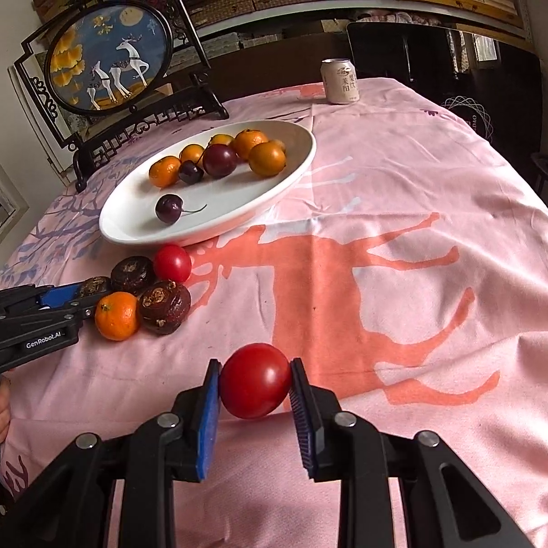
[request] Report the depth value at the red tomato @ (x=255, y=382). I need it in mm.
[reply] 103 millimeters
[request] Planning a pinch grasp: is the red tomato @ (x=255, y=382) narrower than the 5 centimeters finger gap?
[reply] yes
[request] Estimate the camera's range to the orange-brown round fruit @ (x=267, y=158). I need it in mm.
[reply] 255 millimeters
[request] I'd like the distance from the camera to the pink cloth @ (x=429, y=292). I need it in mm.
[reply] 149 millimeters
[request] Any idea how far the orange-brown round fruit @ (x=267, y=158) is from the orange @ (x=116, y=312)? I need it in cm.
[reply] 19.9 centimeters
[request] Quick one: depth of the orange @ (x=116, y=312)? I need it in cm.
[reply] 18.6 centimeters
